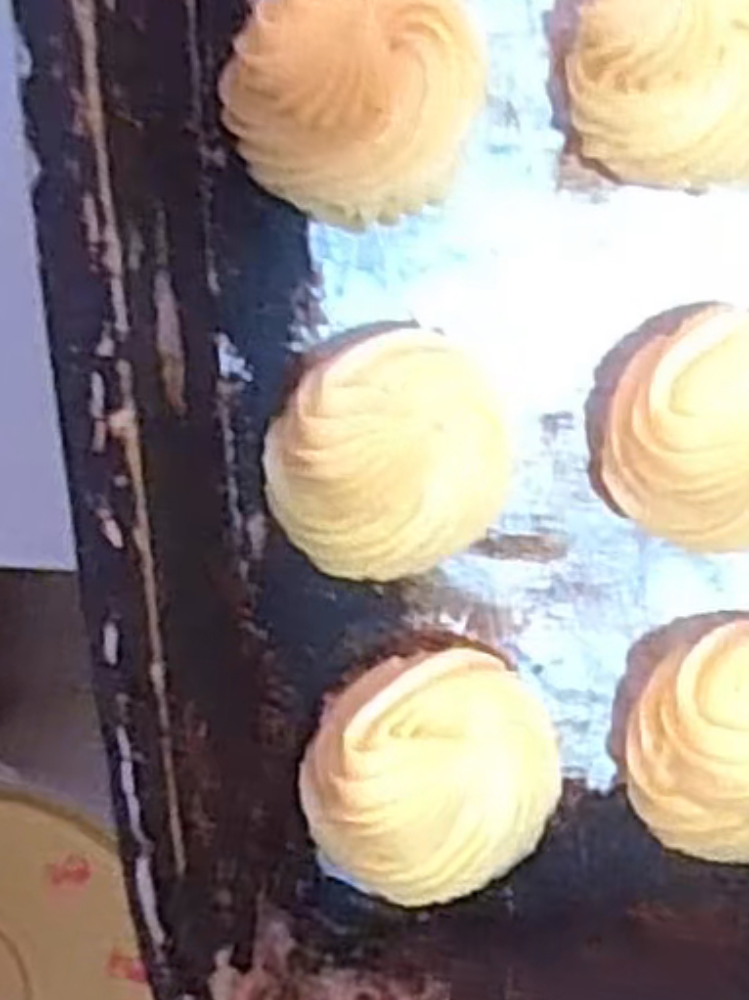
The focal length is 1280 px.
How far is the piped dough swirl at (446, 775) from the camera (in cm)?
21.1
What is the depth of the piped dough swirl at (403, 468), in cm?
20.5
